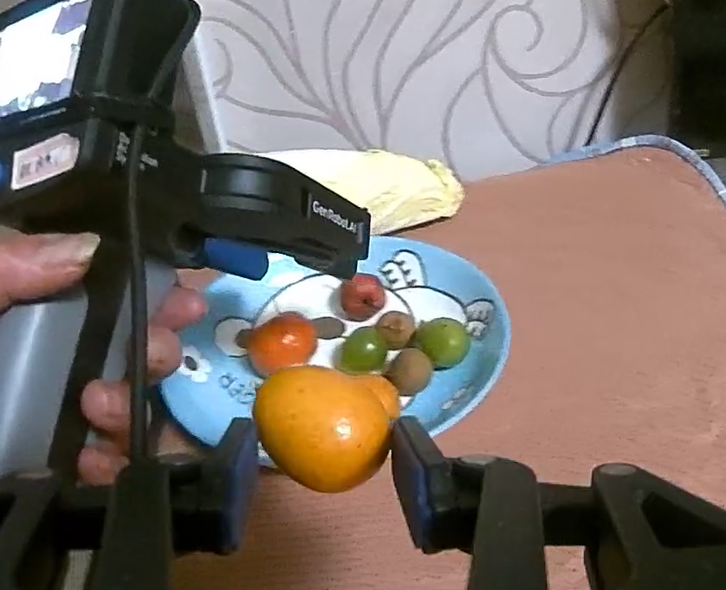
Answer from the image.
Q1. how far away is the orange fruit at pixel 324,432 from the camera in this shot
A1. 0.136 metres

Q2. The surface at 243,12 — depth?
A2. 0.553 metres

Q3. Say whether the surface at 706,227 is located less than 0.8 metres from the camera that shot this. Reply YES or NO.
A3. YES

Q4. Compute the depth of the surface at 583,256 in camera coordinates.
A4. 0.442 metres

Q5. Can you tell how far the surface at 681,311 is from the camera?
A5. 0.378 metres

